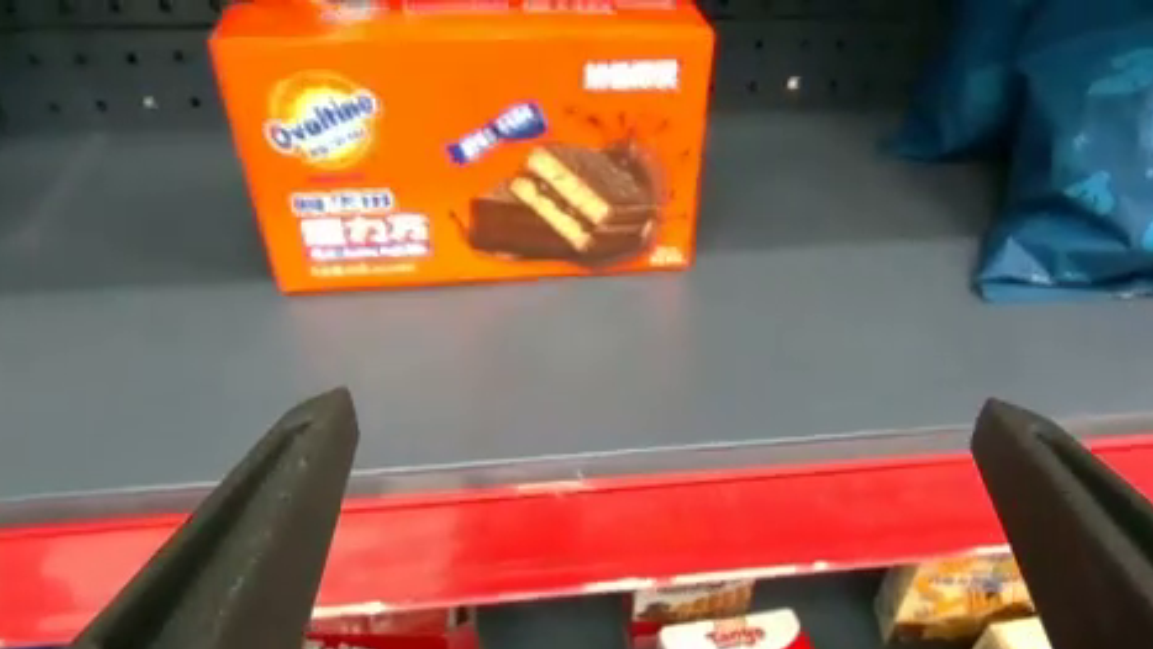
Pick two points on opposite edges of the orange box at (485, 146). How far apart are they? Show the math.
Physical size ~ 17.9 cm
Opposite edges: (238, 146), (702, 146)
Size in the image = 702 - 238 = 464 px
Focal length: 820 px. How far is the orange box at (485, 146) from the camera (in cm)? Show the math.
Distance = focal length * physical size / size in the image = 820 * 17.9 / 464 = 31.6 cm
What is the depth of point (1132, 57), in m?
0.33
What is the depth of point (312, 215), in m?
0.33
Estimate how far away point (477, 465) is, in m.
0.27
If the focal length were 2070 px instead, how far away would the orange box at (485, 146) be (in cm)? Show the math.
Distance = focal length * physical size / size in the image = 2070 * 17.9 / 464 = 79.9 cm
